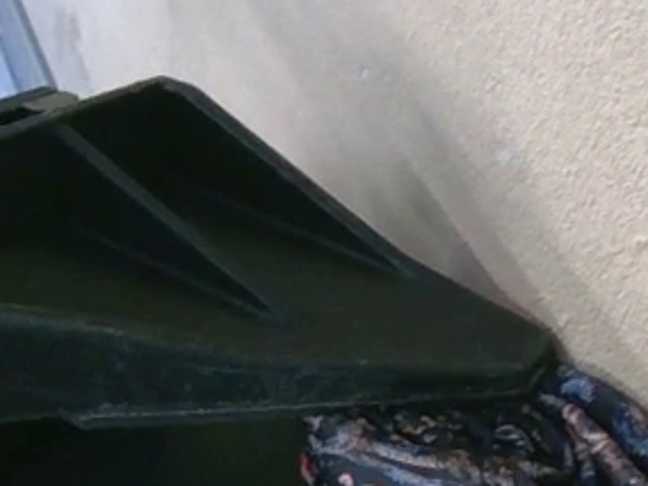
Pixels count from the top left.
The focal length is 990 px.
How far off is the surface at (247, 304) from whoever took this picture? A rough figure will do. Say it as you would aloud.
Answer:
fifteen centimetres
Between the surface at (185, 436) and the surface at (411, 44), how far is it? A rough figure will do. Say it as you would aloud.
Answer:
eight centimetres
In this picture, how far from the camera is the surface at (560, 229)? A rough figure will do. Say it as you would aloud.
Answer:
fourteen centimetres
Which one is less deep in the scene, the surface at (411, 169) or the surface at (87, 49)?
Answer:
the surface at (411, 169)
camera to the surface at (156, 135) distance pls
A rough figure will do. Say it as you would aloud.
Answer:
seventeen centimetres
